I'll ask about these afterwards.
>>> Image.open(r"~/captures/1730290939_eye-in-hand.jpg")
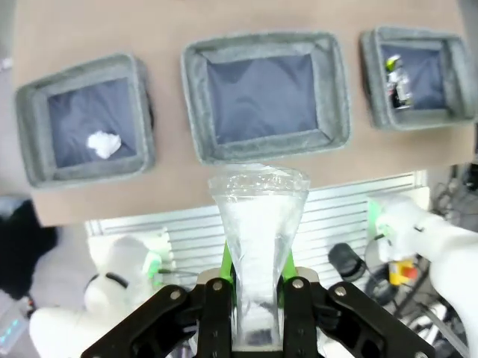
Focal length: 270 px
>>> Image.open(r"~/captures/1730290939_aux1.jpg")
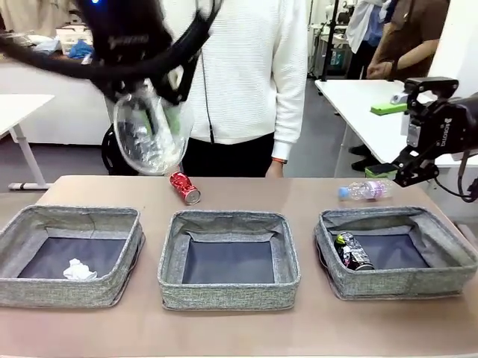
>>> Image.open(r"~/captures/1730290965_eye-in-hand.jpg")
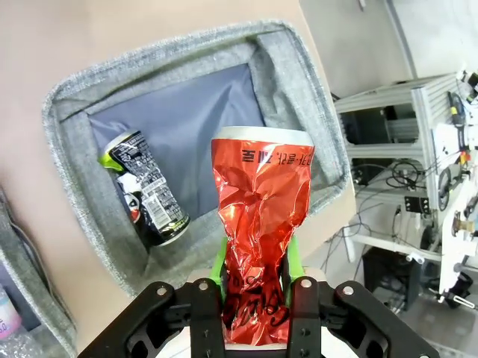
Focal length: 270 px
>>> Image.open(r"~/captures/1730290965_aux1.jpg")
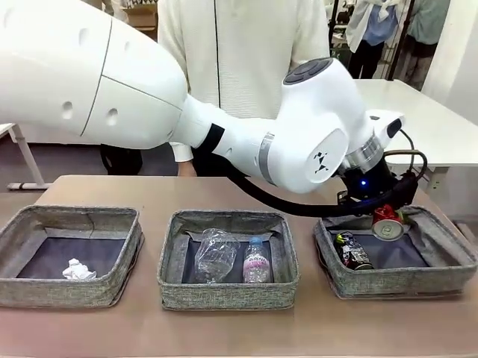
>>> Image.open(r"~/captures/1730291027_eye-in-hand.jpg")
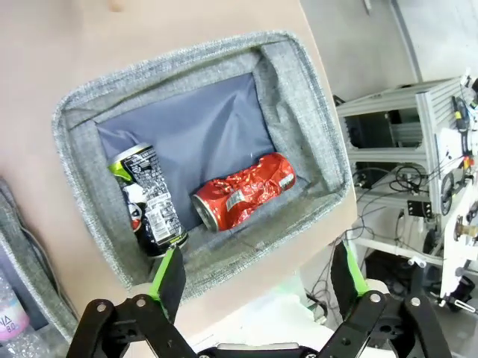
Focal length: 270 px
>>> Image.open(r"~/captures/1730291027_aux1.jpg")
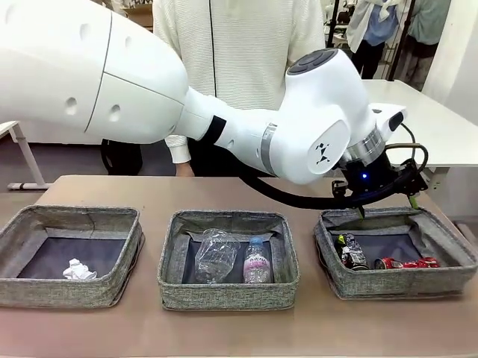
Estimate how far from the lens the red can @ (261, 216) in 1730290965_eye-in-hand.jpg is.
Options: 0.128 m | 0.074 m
0.128 m

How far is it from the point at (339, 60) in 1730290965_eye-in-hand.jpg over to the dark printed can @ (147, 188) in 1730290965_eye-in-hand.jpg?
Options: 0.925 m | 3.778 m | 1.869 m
1.869 m

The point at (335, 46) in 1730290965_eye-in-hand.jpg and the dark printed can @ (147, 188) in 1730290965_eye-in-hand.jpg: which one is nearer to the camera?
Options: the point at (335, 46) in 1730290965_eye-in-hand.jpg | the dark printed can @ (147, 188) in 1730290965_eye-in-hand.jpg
the dark printed can @ (147, 188) in 1730290965_eye-in-hand.jpg

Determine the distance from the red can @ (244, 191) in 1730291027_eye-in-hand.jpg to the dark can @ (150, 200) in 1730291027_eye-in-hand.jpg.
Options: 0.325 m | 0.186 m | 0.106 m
0.106 m

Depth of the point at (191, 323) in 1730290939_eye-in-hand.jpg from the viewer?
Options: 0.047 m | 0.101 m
0.101 m

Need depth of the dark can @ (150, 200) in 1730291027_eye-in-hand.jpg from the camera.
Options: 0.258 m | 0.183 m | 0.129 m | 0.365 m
0.258 m

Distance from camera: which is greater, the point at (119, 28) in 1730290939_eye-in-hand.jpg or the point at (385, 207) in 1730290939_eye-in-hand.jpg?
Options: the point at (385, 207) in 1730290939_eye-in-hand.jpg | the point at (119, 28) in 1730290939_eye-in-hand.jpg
the point at (385, 207) in 1730290939_eye-in-hand.jpg

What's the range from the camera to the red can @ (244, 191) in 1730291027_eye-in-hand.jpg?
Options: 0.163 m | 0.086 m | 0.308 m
0.308 m

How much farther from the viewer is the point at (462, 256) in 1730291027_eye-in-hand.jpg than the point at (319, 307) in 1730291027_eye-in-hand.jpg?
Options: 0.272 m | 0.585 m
0.585 m

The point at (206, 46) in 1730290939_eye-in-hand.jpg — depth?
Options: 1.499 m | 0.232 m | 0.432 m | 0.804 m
0.432 m

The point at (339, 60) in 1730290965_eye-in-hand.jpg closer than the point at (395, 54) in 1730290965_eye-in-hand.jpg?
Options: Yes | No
Yes

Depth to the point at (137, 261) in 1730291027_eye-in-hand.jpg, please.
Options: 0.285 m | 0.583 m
0.285 m

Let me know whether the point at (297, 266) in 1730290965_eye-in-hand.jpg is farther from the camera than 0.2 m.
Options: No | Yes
No

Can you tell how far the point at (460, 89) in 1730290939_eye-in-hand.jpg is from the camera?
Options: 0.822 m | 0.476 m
0.476 m

